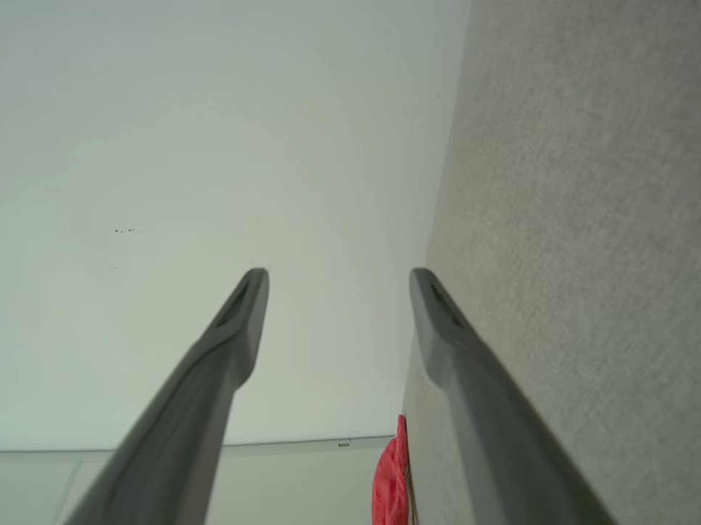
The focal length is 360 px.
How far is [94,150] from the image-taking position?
54.5 centimetres

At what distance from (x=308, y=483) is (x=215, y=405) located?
3.664 ft

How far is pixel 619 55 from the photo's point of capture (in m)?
0.150

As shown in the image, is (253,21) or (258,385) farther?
(258,385)

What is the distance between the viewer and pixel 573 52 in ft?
0.582

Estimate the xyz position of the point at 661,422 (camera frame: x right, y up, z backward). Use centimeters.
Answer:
(12.0, -6.2, -13.7)

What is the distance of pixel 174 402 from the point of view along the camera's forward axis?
0.220 feet

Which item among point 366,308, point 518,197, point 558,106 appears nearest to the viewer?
point 558,106

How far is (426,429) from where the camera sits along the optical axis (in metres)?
0.457

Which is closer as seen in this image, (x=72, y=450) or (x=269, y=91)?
(x=269, y=91)

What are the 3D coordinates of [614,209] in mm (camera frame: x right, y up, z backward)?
(114, 23, -156)

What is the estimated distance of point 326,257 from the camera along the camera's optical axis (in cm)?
69.0

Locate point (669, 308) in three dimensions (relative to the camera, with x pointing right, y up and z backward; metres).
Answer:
(0.118, -0.017, -0.133)

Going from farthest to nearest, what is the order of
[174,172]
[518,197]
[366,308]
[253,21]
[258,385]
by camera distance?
[258,385], [366,308], [174,172], [253,21], [518,197]

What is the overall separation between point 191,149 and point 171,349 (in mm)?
482

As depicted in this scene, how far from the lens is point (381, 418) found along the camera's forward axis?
100.7 cm

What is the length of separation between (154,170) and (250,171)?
6.28 inches

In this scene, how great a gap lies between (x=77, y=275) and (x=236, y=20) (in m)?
0.563

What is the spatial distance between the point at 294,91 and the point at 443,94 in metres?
0.223

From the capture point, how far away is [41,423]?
3.038 feet

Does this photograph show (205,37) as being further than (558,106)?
Yes

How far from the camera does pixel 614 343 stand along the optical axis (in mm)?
158

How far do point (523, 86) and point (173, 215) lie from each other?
58.1cm
